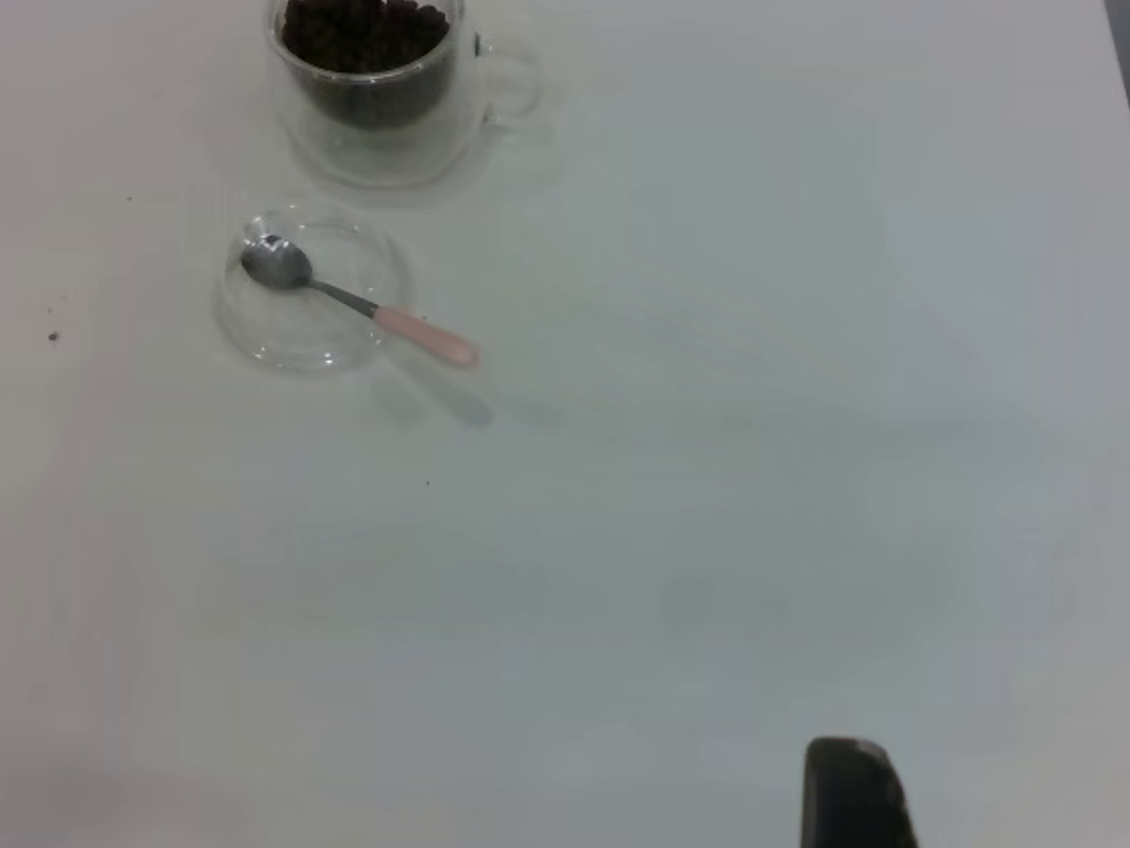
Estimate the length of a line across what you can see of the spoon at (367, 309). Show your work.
Real span ≈ 11.9 cm
Endpoints: (245, 247), (475, 363)
Span in pixels = √((475 − 245)² + (363 − 247)²) = 258 px
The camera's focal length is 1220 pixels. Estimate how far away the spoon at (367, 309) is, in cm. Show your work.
Distance from the camera = focal length × real span / span in pixels = 1220 × 11.9 / 258 = 56.3 cm
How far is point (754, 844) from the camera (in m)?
0.445
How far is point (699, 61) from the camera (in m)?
0.621
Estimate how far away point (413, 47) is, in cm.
55.6
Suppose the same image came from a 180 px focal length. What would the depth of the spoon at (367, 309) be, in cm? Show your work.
Distance from the camera = focal length × real span / span in pixels = 180 × 11.9 / 258 = 8.3 cm
